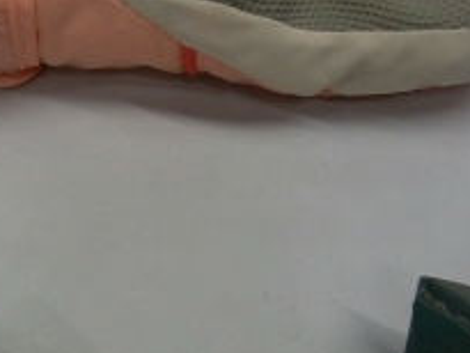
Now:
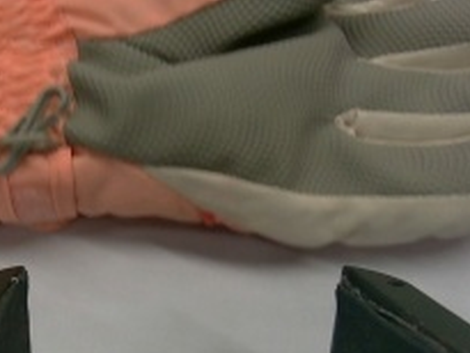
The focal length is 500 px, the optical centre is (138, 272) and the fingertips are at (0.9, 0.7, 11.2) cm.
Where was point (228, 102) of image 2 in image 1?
out of view
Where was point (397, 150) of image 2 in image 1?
out of view
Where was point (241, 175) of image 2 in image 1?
[229, 0]
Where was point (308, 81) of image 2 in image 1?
out of view
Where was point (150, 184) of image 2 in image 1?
[123, 11]
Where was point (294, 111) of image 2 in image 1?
out of view
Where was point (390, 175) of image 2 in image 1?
[394, 5]
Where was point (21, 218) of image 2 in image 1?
out of view
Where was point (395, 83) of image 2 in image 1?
out of view
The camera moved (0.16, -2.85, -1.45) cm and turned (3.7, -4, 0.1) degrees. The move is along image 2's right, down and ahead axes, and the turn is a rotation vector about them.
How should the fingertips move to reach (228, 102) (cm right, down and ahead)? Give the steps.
In image 1: out of view, so can't triangulate
Depth by eye ≈ 12.6 cm
Right of the camera = (x - centre x) · depth / focal length = (228 - 138) · 12.6 / 500 = 2.3 cm
Down from the camera = (y - centre y) · depth / focal length = (102 - 272) · 12.6 / 500 = -4.3 cm
From the fingertips = (right, down, depth) - fingertips = (2.3, -4.3, 12.6) - (0.9, 0.7, 11.2) = (1.4, -5.0, 1.4) cm
If I closed now, would that point be between the fingertips? no
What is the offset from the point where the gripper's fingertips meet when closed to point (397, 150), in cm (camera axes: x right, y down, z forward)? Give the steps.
In image 1: out of view, so can't triangulate
Depth by eye ≈ 13.0 cm
Right of the camera = (x - centre x) · depth / focal length = (397 - 138) · 13.0 / 500 = 6.7 cm
Down from the camera = (y - centre y) · depth / focal length = (150 - 272) · 13.0 / 500 = -3.2 cm
From the fingertips = (right, down, depth) - fingertips = (6.7, -3.2, 13.0) - (0.9, 0.7, 11.2) = (5.8, -3.9, 1.8) cm
If I closed now, would that point be between the fingertips? no
